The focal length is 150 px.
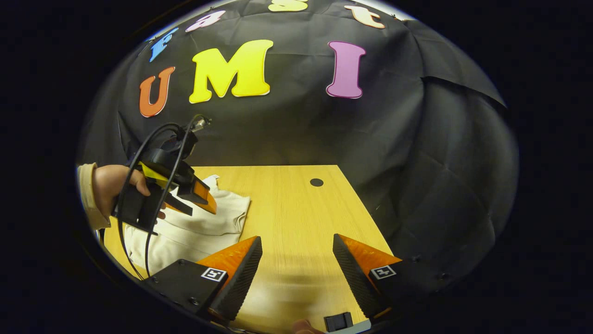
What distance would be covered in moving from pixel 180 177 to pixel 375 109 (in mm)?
738

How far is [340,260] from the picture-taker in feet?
0.36

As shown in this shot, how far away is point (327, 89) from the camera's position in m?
0.50

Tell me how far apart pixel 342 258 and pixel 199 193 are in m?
0.29

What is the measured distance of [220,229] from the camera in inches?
13.68

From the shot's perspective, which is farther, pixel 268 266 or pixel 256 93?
pixel 256 93

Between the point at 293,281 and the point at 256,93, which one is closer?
the point at 293,281

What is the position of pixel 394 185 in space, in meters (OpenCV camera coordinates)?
(0.552, 0.093, 0.705)

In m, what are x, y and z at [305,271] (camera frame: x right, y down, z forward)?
(0.020, 0.266, 0.271)

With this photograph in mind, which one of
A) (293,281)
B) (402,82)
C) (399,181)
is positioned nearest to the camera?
(293,281)

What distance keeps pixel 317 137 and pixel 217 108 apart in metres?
0.46

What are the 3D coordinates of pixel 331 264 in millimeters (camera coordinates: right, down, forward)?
(84, 259, 287)

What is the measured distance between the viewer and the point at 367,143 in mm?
646

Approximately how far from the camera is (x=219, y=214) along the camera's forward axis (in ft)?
1.32

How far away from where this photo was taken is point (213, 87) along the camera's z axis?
44.5cm

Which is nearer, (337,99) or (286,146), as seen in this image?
(337,99)

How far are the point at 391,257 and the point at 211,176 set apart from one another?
69.1 centimetres

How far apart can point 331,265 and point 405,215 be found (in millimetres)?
536

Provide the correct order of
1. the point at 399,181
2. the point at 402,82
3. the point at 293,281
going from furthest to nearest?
the point at 399,181, the point at 402,82, the point at 293,281

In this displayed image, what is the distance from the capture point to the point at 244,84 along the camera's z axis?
1.513ft

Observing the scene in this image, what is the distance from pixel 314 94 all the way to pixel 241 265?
0.61 metres

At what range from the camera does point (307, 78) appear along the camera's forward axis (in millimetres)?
472

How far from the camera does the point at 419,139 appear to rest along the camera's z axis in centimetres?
52.4
